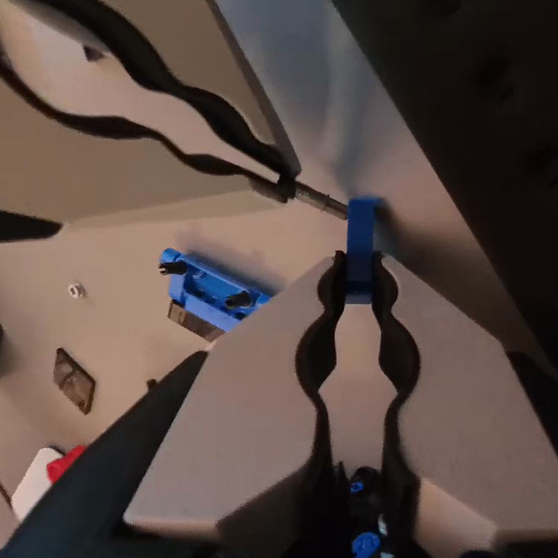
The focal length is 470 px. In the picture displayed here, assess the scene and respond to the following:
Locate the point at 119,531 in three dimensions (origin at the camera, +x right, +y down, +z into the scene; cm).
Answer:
(-2.0, 3.4, 6.6)

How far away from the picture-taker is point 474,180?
11.1 centimetres

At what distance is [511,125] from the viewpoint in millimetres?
102

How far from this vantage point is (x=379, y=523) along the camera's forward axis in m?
0.170

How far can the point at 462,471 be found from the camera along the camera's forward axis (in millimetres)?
65

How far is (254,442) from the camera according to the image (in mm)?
75

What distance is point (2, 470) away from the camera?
449 millimetres

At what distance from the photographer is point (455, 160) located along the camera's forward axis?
0.371 feet

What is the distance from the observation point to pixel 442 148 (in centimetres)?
11.5

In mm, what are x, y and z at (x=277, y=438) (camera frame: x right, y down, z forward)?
(1, 26, 76)

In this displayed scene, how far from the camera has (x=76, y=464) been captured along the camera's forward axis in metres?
0.078

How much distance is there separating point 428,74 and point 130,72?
67mm

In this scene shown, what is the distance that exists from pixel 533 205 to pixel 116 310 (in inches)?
8.40

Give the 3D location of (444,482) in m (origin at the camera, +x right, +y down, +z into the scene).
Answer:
(0.024, 0.030, 0.064)
